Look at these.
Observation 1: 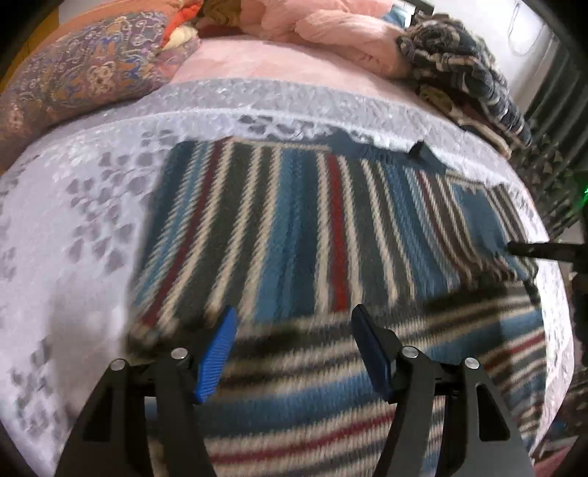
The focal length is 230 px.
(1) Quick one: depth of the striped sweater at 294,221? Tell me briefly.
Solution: Roughly 0.170 meters.
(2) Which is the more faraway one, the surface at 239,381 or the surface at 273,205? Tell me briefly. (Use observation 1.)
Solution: Looks like the surface at 273,205.
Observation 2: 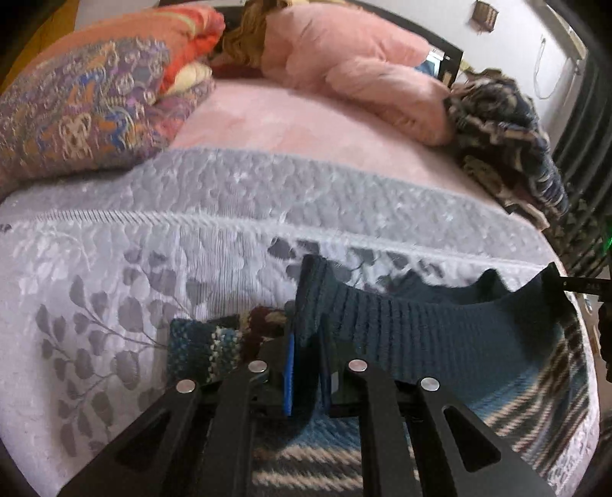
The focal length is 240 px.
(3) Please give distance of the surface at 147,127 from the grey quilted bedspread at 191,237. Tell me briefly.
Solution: Just about 0.168 meters.
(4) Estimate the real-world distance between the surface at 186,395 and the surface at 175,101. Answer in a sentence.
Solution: My estimate is 0.437 meters.
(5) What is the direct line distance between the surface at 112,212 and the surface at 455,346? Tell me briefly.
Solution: Roughly 0.341 meters in a straight line.
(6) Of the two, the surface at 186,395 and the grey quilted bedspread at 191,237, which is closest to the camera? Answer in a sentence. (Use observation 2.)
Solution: The surface at 186,395 sits closer.
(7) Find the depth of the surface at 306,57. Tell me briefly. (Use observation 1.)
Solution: 0.472 meters, roughly.
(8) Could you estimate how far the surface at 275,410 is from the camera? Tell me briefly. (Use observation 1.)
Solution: 0.119 meters, roughly.
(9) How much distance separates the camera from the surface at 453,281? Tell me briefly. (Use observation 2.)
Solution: About 0.231 meters from the camera.
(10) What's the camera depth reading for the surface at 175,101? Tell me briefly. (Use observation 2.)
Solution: 0.292 meters, roughly.
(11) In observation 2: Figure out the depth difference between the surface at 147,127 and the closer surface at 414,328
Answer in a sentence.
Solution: I'd say 0.058 meters.
